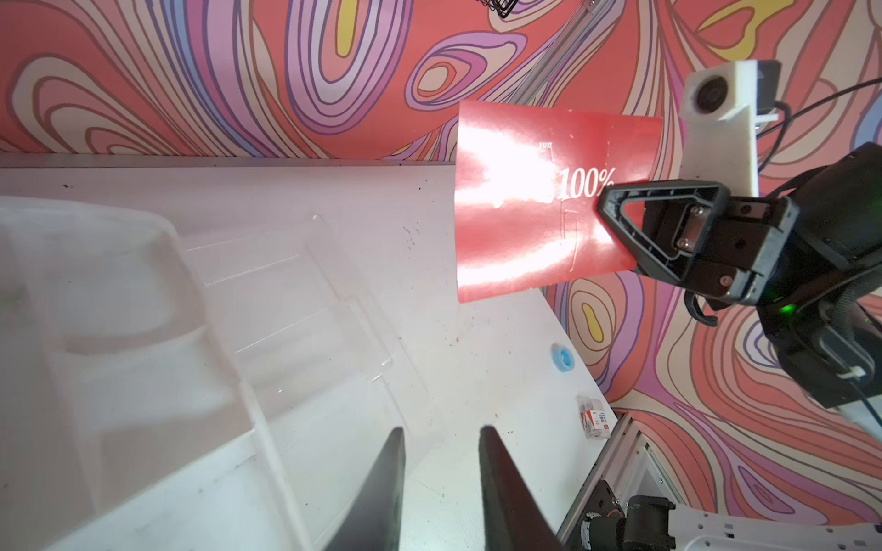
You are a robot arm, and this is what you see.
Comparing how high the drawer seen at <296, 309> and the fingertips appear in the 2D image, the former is higher.
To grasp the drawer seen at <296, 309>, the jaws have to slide left.
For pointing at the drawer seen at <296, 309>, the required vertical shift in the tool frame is down.
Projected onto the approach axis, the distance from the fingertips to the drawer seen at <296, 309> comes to 30 centimetres.
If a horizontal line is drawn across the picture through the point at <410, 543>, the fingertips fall above it.
